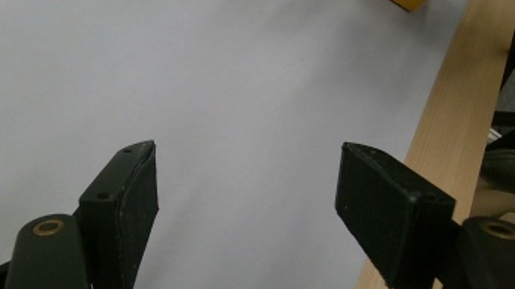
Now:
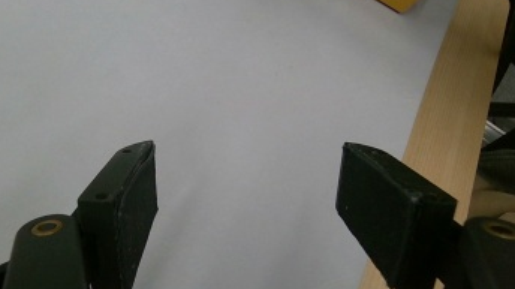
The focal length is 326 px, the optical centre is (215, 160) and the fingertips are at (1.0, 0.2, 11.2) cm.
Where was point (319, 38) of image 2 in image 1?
[329, 34]
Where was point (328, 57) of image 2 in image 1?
[337, 53]
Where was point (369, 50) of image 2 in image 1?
[378, 47]
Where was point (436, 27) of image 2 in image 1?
[445, 27]
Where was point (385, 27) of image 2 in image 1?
[395, 25]
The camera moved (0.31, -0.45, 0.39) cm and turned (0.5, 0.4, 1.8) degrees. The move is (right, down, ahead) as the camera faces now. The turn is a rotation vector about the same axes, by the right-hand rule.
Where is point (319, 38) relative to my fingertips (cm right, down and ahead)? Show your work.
In image 1: (329, 34)
Lens distortion: small
Corrected for the turn = (329, 34) rotated by (-0.5, -0.4, -1.8) degrees = (322, 34)
Shift in y = 34 - 38 = -4 px, too small to triangulate
Depth by eye ≈ 23.6 cm
Right of the camera = (x - centre x) * depth / focal length = (319 - 215) * 23.6 / 326 = 7.5 cm
Down from the camera = (y - centre y) * depth / focal length = (38 - 160) * 23.6 / 326 = -8.8 cm
Offset = (right, down, depth) - fingertips = (7.5, -8.8, 23.6) - (1.0, 0.2, 11.2) = (6.5, -9.0, 12.4) cm
Between the fingers? no
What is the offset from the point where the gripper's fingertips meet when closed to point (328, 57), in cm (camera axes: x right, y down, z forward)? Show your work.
In image 1: (337, 53)
Lens distortion: small
Corrected for the turn = (337, 53) rotated by (-0.5, -0.4, -1.8) degrees = (331, 53)
Shift in y = 53 - 57 = -4 px, too small to triangulate
Depth by eye ≈ 23.1 cm
Right of the camera = (x - centre x) * depth / focal length = (328 - 215) * 23.1 / 326 = 8.0 cm
Down from the camera = (y - centre y) * depth / focal length = (57 - 160) * 23.1 / 326 = -7.3 cm
Offset = (right, down, depth) - fingertips = (8.0, -7.3, 23.1) - (1.0, 0.2, 11.2) = (7.0, -7.5, 11.9) cm
Between the fingers? no
